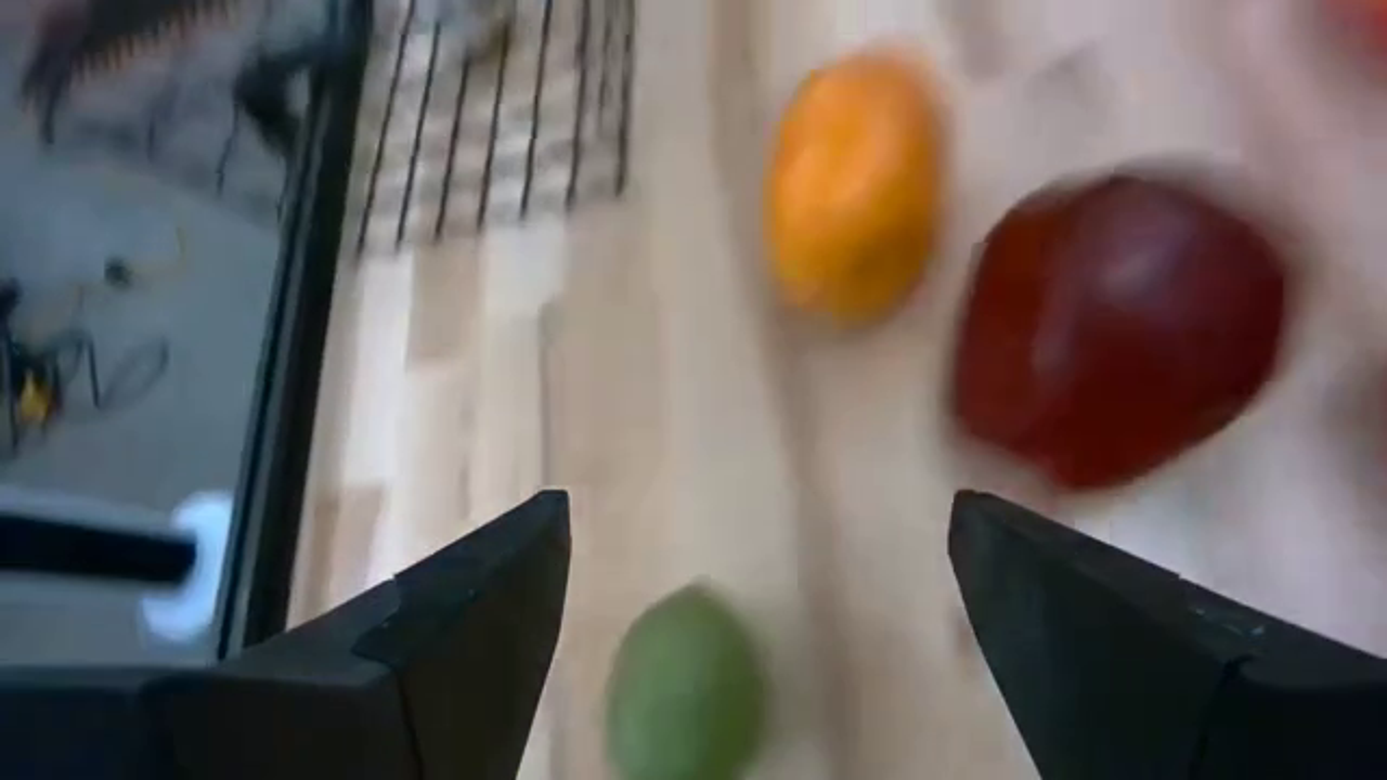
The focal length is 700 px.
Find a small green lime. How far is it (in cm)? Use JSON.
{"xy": [683, 694], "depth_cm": 19.2}
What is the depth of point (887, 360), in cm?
24.4
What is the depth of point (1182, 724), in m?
0.062
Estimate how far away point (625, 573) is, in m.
0.253
